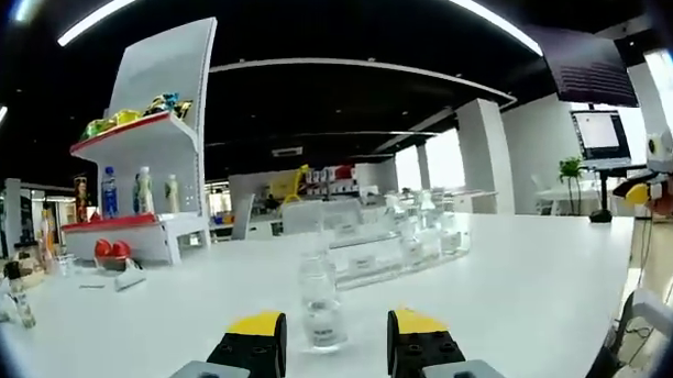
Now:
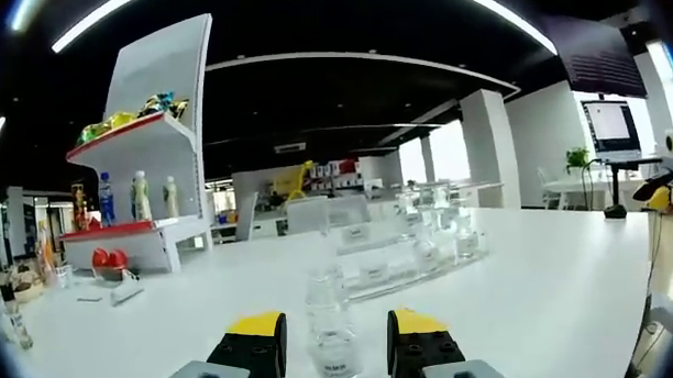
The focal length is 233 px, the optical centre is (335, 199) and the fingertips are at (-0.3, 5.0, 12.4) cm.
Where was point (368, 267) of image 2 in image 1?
[357, 258]
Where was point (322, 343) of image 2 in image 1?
[313, 314]
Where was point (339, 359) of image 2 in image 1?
[326, 324]
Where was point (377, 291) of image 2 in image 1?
[365, 280]
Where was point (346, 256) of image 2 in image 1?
[338, 249]
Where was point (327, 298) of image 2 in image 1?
[316, 271]
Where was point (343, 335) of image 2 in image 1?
[331, 307]
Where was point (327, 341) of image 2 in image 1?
[317, 313]
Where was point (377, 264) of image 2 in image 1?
[365, 255]
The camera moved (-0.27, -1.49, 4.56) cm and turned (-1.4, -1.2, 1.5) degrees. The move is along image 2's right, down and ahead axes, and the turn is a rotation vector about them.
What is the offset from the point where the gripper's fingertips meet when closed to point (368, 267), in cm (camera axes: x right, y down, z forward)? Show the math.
In image 1: (357, 258)
Lens distortion: small
With the camera's turn undone = (357, 258) rotated by (1.4, 1.2, -1.5) degrees = (363, 251)
Disparity in y = 251 - 267 = -16 px
Pixels from centre = 251 - 199 = 52 px
Depth = (focal length * move down - pixels from centre * move ahead) / disparity = (233 * (-1.49) - 52 * 4.56) / (-16) = (-347.17 - 237.12) / (-16) = -584.29 / (-16) = 36.5 cm
Right of the camera: about 5.5 cm
Down from the camera: about 11.1 cm
From the fingertips = (right, down, depth) - fingertips = (5.5, 11.1, 36.5) - (-0.3, 5.0, 12.4) = (5.8, 6.1, 24.1) cm
Between the fingers? no
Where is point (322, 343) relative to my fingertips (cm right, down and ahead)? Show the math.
In image 1: (313, 314)
Lens distortion: too large to triangulate
Depth: about 16.5 cm
Right of the camera: about -1.0 cm
Down from the camera: about 11.9 cm
From the fingertips = (right, down, depth) - fingertips = (-1.0, 11.9, 16.5) - (-0.3, 5.0, 12.4) = (-0.7, 6.9, 4.1) cm
Between the fingers? no
